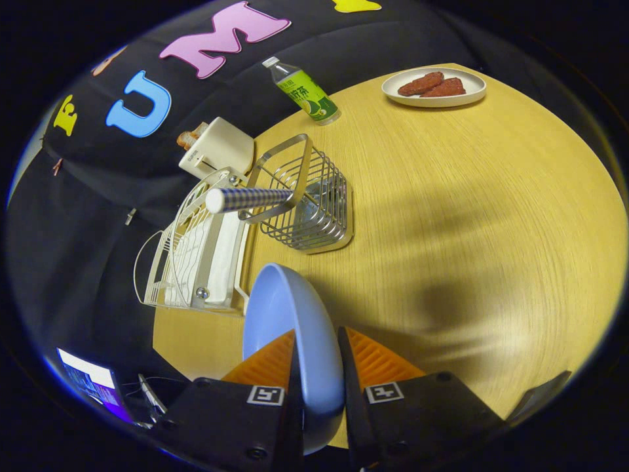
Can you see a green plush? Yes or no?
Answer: no
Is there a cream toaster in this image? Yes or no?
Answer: yes
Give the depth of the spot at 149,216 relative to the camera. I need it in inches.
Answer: 35.9
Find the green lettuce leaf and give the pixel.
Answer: can't see any green lettuce leaf
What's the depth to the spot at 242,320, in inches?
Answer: 10.0
